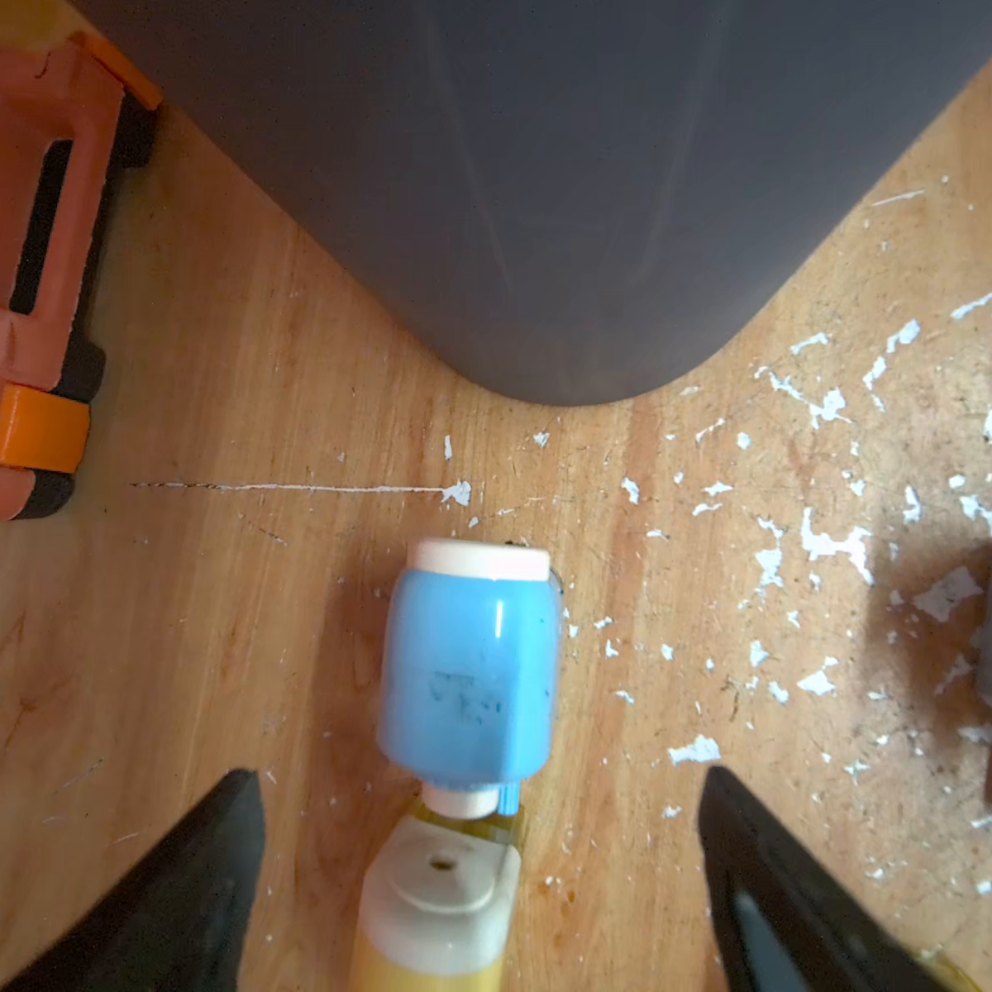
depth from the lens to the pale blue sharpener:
16 cm.
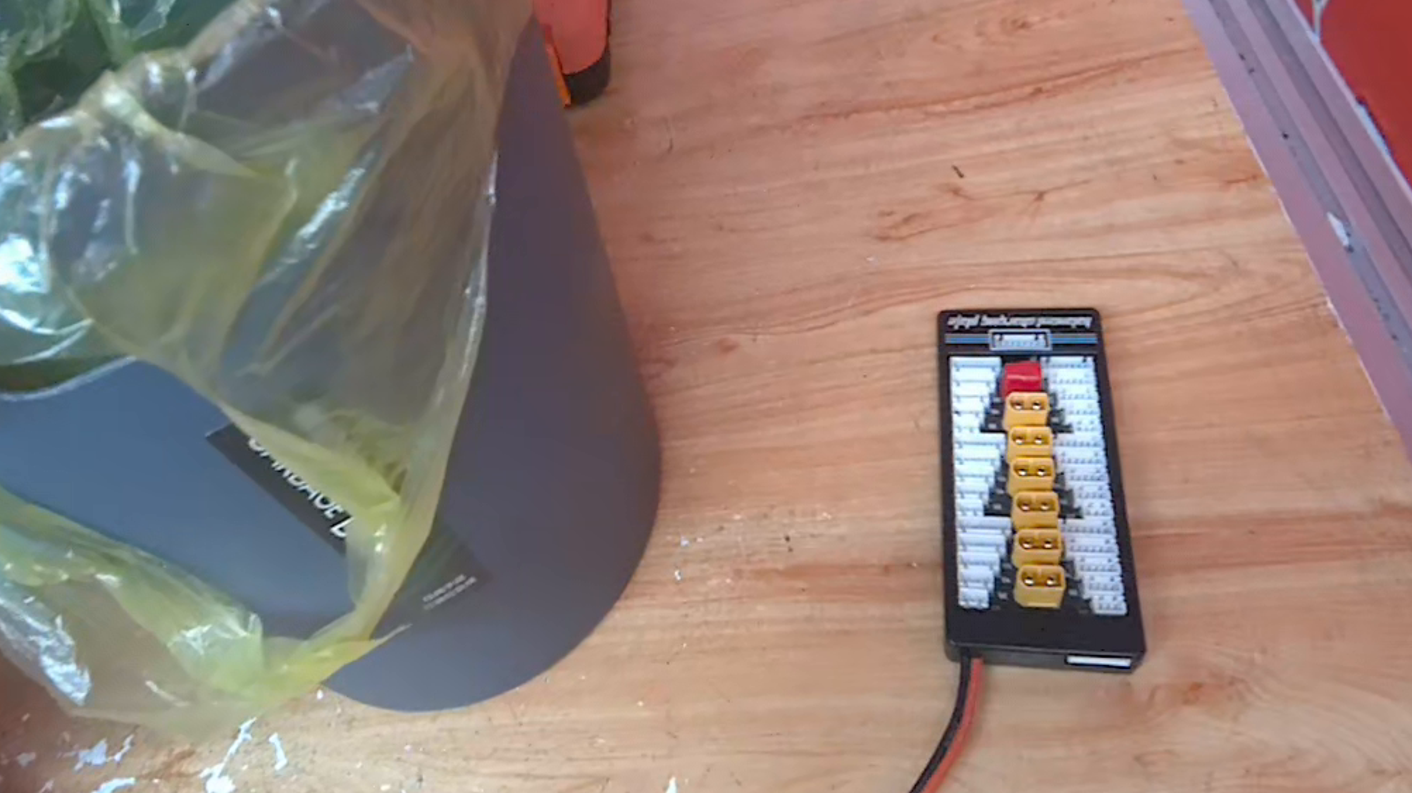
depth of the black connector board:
35 cm.
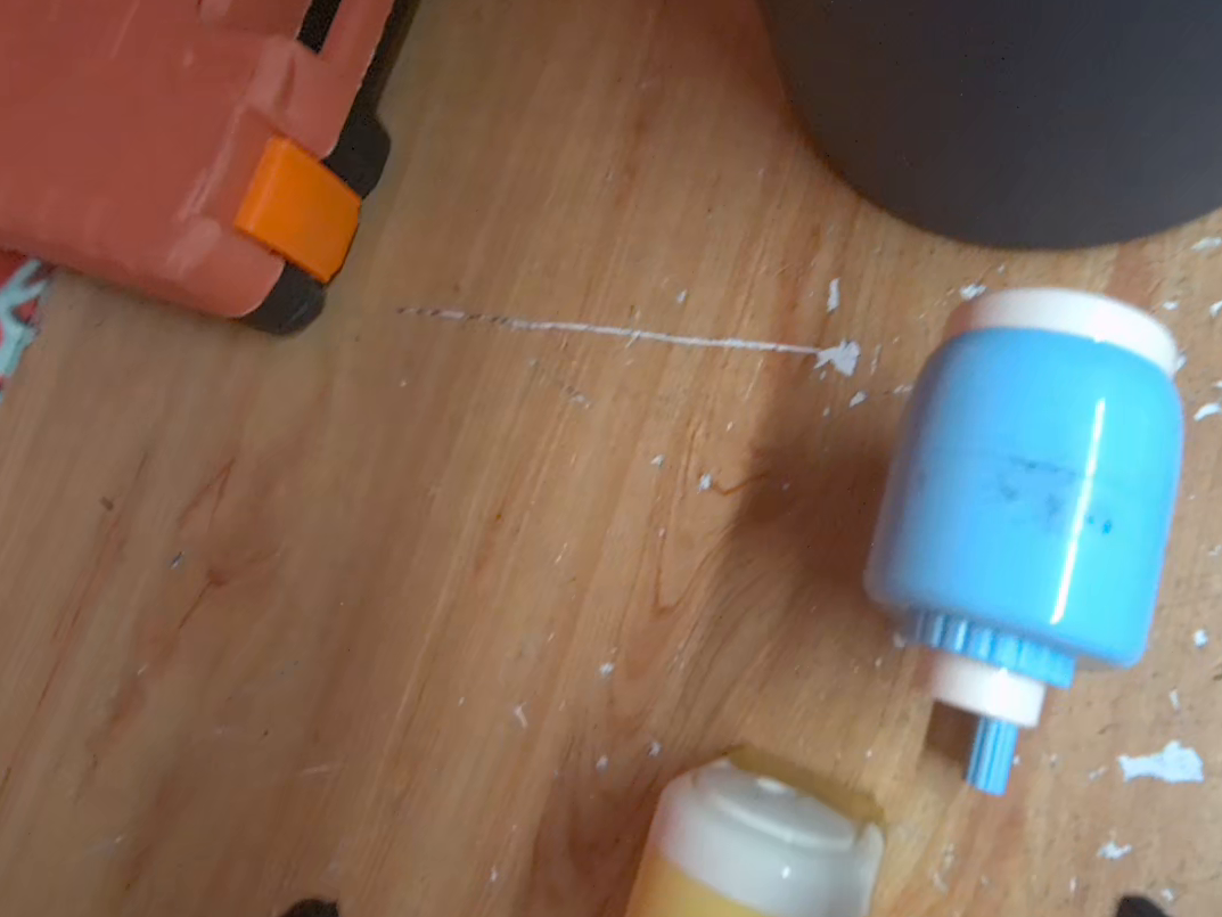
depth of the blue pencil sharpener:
14 cm.
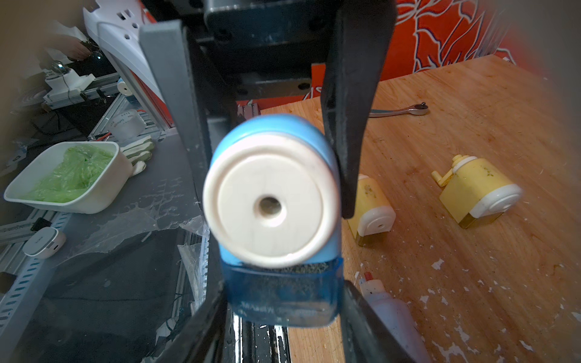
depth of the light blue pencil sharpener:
7 cm.
